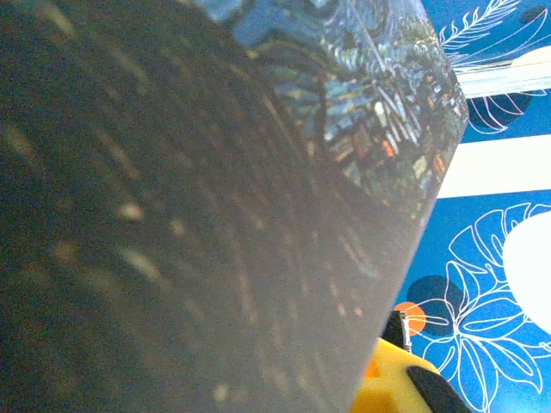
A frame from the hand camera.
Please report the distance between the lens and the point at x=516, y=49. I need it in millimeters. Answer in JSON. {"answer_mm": 635}
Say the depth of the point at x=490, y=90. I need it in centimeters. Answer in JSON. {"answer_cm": 70.3}
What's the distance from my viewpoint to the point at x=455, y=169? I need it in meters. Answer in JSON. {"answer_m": 0.690}
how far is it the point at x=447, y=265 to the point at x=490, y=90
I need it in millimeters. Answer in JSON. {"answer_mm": 379}
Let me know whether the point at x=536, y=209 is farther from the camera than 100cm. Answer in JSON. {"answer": false}
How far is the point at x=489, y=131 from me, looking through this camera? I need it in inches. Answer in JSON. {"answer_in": 27.4}
